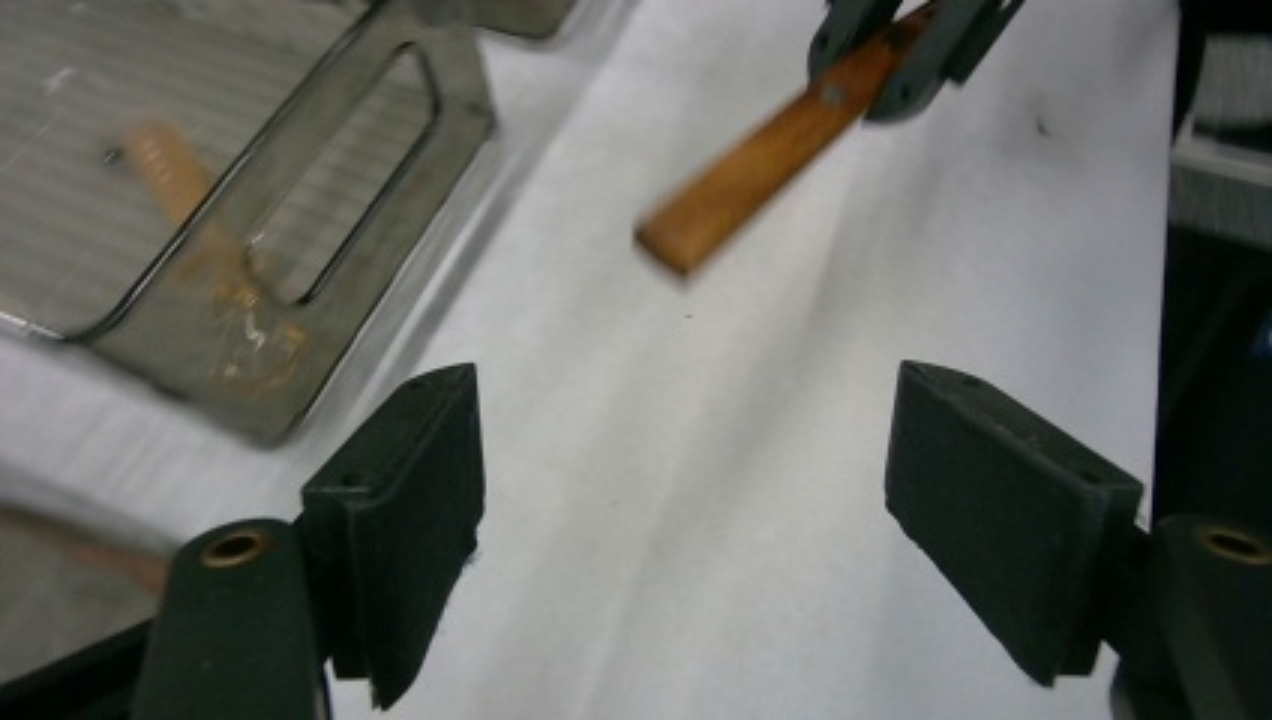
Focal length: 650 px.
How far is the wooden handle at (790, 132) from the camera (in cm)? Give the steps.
Actual size ≈ 1.3 cm
Endpoints: (774, 114), (811, 157)
Size in pixels = √((811 - 774)² + (157 - 114)²) = 57 px
Depth = focal length · actual size / size in pixels = 650 · 1.3 / 57 = 14.8 cm
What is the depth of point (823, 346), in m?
0.21
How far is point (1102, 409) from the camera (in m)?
0.20
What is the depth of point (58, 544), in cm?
18.1
